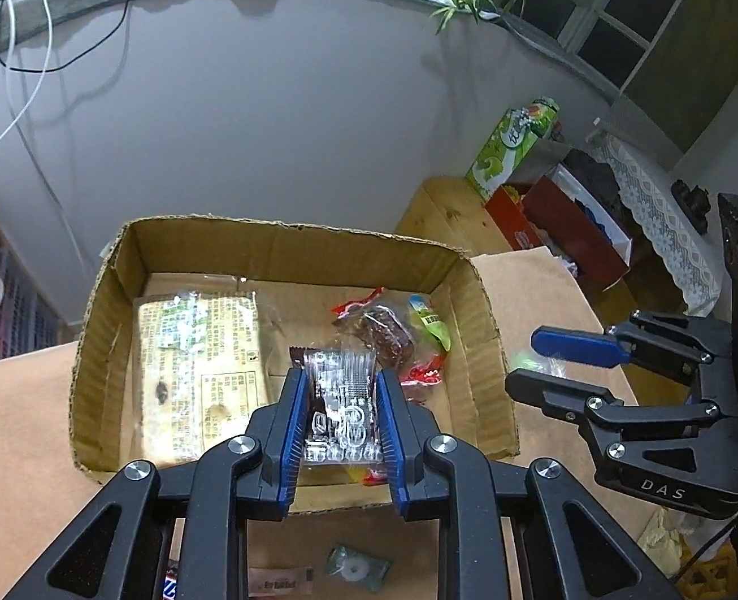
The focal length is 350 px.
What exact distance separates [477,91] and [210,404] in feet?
2.489

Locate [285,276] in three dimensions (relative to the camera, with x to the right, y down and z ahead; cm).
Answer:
(-6.4, -1.8, 26.3)

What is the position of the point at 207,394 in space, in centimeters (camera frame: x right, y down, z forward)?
(-9.0, 5.4, 17.4)

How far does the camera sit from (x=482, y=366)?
9.47 inches

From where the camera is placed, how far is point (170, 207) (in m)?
0.573

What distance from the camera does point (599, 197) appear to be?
0.796 metres

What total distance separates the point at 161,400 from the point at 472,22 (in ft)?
2.320

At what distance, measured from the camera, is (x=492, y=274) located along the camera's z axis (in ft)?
1.182

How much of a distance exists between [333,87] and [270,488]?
599mm

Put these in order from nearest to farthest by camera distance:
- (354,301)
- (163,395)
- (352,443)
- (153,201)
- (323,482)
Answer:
(352,443) → (163,395) → (323,482) → (354,301) → (153,201)

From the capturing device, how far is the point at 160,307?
18.8cm

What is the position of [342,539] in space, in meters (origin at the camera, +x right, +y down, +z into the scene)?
(-0.014, 0.159, 0.190)

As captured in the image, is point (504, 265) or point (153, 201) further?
point (153, 201)

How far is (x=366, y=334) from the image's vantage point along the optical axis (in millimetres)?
251

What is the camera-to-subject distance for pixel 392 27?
0.436m

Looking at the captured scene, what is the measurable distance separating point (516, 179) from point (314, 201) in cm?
51.3

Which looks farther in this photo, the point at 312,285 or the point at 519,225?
the point at 519,225

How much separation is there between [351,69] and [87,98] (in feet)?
1.405

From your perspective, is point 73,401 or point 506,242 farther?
point 506,242

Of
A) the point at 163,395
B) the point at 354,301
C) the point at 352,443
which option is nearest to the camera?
the point at 352,443

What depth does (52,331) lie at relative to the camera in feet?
1.950

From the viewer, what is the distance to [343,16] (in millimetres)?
392

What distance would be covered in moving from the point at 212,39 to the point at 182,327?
0.424 metres
